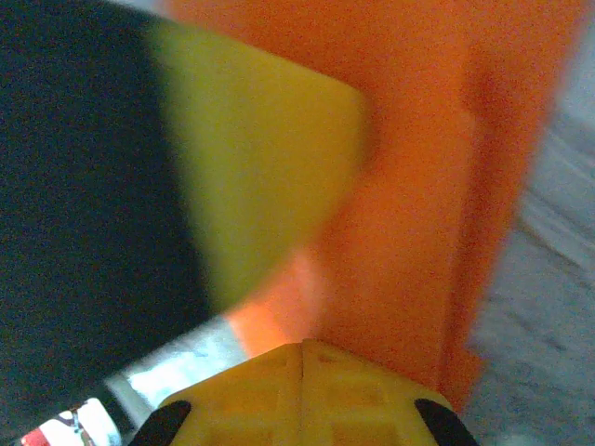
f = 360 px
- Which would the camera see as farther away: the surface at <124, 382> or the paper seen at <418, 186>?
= surface at <124, 382>
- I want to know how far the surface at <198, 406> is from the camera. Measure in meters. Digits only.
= 0.062
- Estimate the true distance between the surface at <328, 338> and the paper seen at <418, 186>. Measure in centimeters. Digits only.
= 4.6
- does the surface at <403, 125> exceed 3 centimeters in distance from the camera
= yes
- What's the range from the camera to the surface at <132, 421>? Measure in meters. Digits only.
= 0.239
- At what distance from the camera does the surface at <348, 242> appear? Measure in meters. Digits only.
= 0.078
